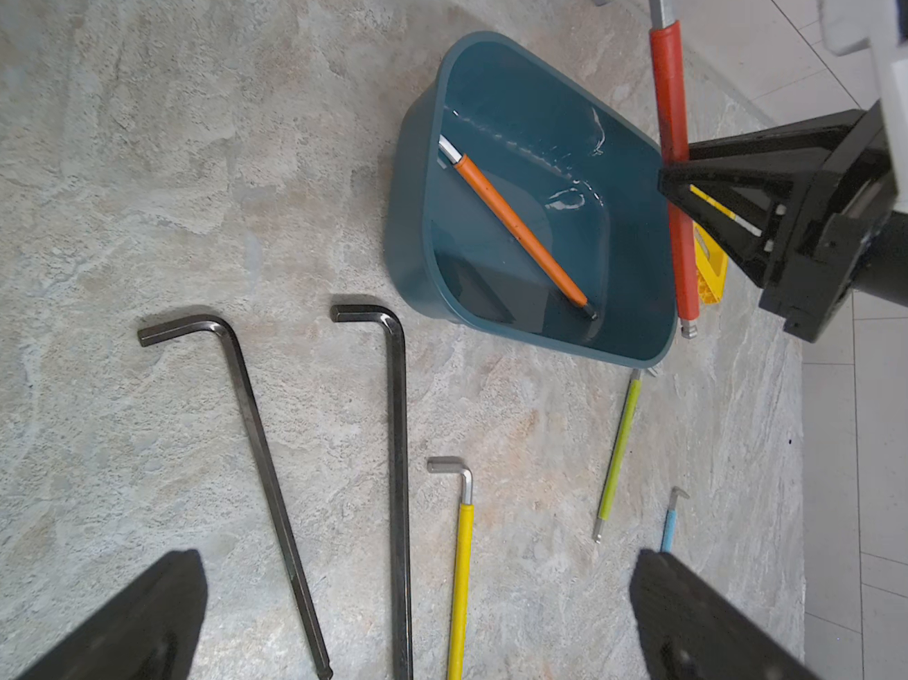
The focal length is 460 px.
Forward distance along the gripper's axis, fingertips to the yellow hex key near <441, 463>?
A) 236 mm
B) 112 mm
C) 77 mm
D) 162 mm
D
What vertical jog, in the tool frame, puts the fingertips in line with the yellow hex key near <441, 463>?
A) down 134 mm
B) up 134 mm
A
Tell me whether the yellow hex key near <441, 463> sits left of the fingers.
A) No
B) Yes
A
